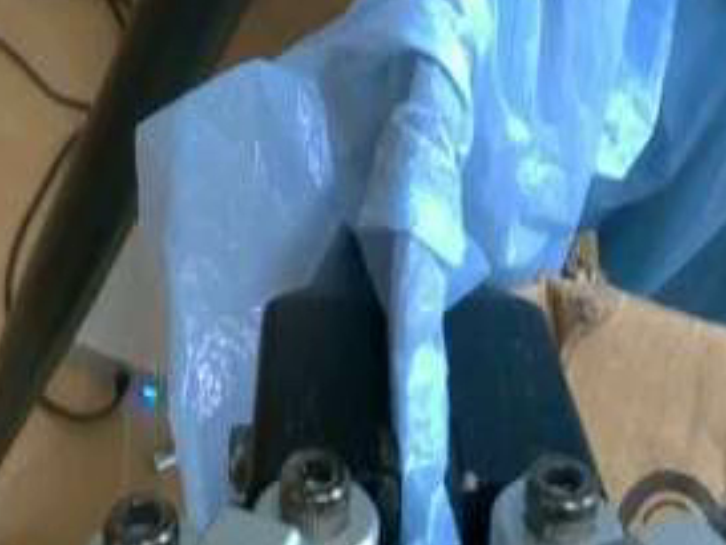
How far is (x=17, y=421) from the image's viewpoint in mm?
606

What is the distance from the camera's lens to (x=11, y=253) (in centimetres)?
92.5

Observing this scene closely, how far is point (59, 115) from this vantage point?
1014 millimetres

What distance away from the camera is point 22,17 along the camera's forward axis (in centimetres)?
103.4

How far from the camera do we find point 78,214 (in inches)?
18.75

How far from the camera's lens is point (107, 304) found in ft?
3.005

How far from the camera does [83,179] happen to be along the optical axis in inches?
18.25
